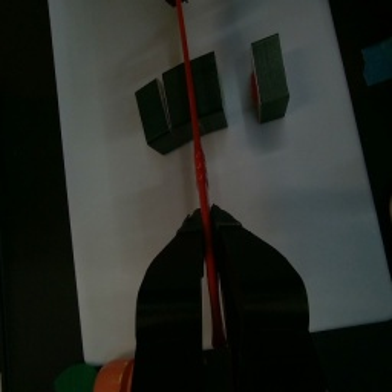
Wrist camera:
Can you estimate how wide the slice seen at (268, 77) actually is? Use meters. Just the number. 0.020
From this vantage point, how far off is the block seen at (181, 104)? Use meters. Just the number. 0.180
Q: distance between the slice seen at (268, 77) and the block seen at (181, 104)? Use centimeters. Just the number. 6.5
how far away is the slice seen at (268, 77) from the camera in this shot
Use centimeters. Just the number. 17.1
